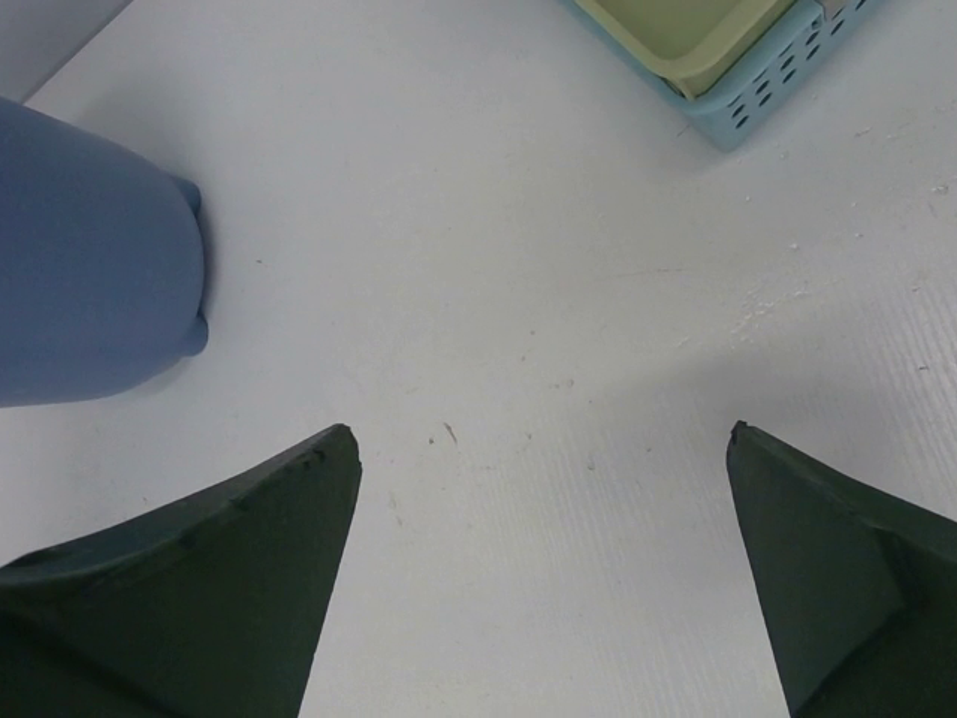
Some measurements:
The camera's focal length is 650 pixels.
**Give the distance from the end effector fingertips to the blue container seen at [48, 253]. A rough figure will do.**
about 39 cm

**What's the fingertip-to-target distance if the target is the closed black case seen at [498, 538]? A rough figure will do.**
not visible

